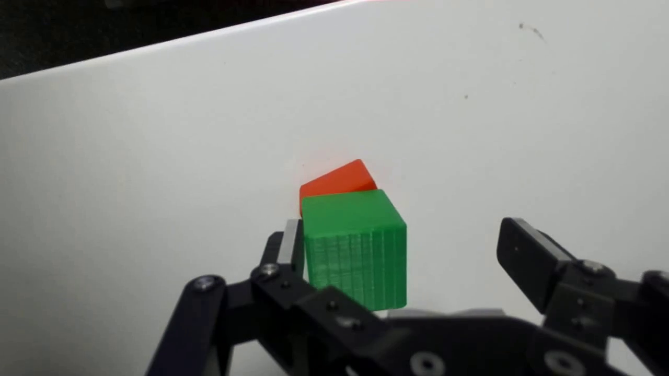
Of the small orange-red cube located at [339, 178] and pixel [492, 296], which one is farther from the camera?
pixel [492, 296]
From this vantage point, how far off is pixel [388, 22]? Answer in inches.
9.1 in
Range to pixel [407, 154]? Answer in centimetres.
26.1 cm
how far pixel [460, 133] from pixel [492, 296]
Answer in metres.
0.152 m
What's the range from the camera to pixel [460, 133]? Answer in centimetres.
25.9 cm
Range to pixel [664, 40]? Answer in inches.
9.8 in
